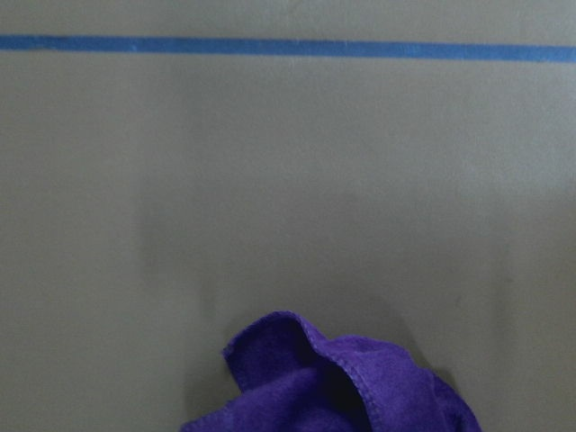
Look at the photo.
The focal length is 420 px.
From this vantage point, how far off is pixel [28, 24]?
25.2 cm.
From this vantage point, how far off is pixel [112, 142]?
24.9 cm.
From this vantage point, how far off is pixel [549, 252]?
25.1 cm.
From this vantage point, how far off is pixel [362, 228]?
24.9 cm.
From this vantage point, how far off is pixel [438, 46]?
25.5 cm.
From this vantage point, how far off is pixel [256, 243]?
24.8 cm.
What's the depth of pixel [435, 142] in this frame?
25.2 cm.
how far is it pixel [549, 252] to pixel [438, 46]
14.2 cm.
